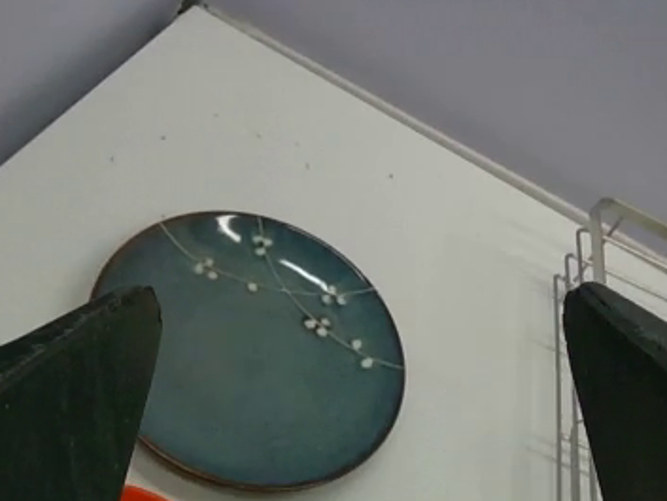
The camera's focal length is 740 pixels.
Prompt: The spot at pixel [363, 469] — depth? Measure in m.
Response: The depth is 0.479 m.

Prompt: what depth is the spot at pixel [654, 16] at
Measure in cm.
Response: Depth: 63.7 cm.

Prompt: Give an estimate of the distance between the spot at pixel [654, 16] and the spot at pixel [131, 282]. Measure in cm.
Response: Looks like 50.2 cm.

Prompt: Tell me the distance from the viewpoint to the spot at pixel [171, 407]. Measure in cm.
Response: Looks like 44.5 cm.

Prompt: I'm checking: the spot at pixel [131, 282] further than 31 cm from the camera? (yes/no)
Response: yes

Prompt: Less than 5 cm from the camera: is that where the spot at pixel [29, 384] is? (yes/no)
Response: no

